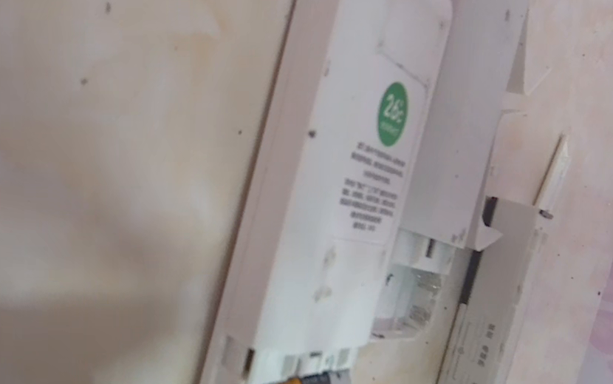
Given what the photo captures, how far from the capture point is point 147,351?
104 mm

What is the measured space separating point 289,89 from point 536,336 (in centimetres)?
39.5

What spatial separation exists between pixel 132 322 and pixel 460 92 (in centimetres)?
11.6

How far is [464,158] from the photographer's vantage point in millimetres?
175

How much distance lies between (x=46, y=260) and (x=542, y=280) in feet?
1.302

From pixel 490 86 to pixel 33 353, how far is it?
0.516 ft

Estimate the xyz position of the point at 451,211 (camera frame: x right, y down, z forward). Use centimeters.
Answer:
(4.6, 0.6, 17.5)

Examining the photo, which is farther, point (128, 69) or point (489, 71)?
point (489, 71)

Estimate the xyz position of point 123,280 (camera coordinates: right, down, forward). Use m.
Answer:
(-0.037, 0.017, 0.095)

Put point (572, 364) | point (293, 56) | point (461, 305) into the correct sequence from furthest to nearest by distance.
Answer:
point (572, 364) → point (461, 305) → point (293, 56)

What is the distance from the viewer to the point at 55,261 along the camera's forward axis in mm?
81

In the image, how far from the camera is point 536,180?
32.9 centimetres

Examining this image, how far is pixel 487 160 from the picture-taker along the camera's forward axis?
192 millimetres

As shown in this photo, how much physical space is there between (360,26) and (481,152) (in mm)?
90

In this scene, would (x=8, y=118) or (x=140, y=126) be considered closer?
(x=8, y=118)

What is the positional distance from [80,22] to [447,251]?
14.6 centimetres

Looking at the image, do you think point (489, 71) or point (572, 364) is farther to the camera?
point (572, 364)

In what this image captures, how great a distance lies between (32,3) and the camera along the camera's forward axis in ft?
0.226

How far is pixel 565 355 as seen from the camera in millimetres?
575

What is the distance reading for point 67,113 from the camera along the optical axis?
0.077m

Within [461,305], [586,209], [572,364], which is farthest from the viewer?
[572,364]

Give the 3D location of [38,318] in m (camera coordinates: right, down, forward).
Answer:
(-0.048, 0.021, 0.081)

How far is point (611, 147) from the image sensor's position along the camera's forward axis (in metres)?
0.506
